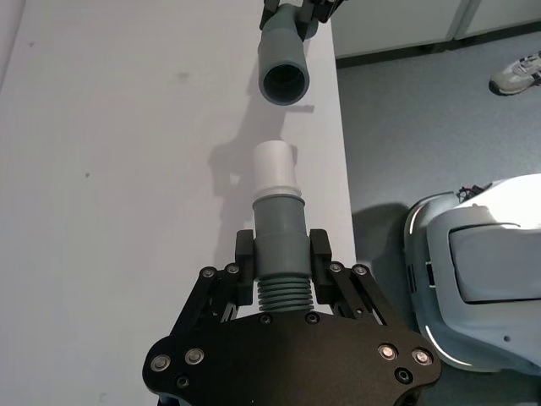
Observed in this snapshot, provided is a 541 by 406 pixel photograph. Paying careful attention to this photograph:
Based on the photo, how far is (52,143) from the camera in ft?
1.244

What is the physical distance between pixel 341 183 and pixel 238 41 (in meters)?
0.219

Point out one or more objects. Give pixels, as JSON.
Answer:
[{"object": "open cuff", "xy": [285, 71]}]

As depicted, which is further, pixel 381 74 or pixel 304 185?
pixel 381 74

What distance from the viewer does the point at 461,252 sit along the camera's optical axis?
65.8cm

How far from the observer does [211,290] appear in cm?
15.5

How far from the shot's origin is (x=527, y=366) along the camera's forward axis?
0.722 m

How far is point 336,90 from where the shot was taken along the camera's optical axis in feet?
1.240

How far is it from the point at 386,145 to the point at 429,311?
1.664 ft

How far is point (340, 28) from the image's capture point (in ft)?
3.239

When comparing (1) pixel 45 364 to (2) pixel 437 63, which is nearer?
(1) pixel 45 364

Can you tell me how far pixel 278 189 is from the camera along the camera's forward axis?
181 mm

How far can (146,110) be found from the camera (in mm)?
383

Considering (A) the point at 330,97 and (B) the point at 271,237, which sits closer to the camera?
(B) the point at 271,237

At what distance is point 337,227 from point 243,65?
221 mm

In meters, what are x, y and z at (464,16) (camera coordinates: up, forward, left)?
(0.579, 1.015, -0.600)

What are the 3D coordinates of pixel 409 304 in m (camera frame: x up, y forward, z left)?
(-0.268, 0.879, -0.371)

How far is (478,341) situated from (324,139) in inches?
24.26
